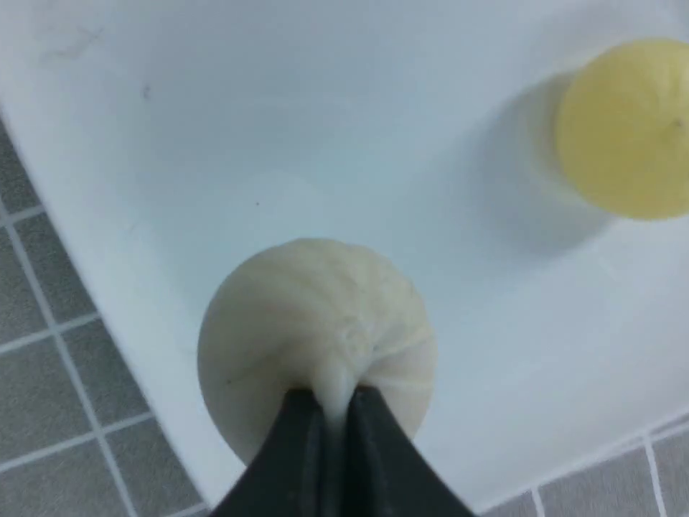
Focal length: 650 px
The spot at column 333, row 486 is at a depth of 100 mm.
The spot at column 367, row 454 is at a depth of 90 mm.
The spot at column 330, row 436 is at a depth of 102 mm.
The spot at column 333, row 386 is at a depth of 104 mm.
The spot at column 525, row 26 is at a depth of 234 mm.
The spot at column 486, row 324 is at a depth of 248 mm.
